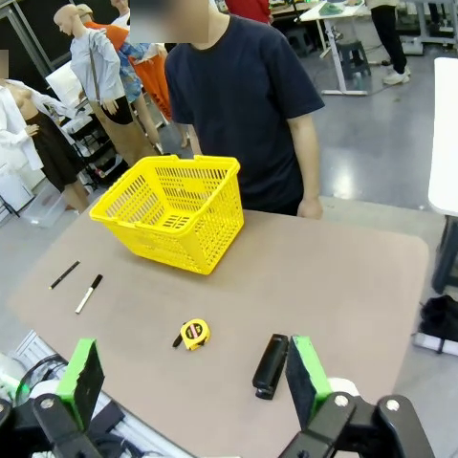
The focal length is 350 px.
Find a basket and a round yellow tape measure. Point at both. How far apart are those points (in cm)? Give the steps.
Basket: at (173, 209), depth ≈ 106.1 cm
Round yellow tape measure: at (194, 334), depth ≈ 70.5 cm
Gap in the image plane ≈ 29.3 cm
Depth gap = 106.1 − 70.5 = 35.6 cm
Straight-line distance = √(gap in the image plane² + depth gap²) = √(29.3² + 35.6²) = 46.1 cm
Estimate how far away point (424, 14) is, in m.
3.04
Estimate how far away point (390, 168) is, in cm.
215.1
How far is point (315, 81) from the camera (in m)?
3.54
